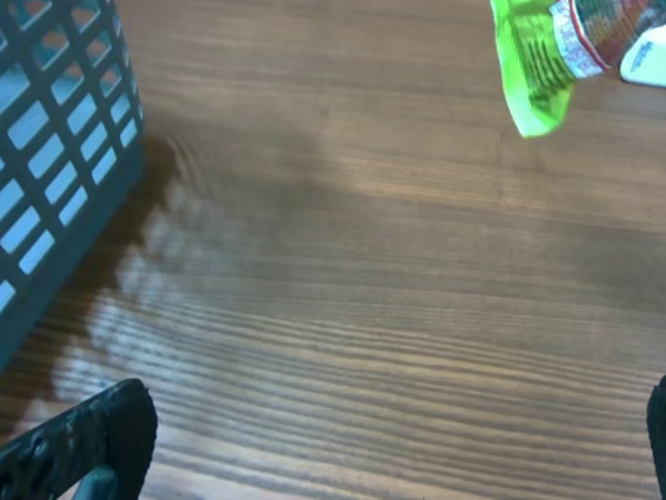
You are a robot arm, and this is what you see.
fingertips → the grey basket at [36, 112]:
0.260 meters.
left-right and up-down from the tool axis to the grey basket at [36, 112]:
0.190 meters to the left; 0.020 meters up.
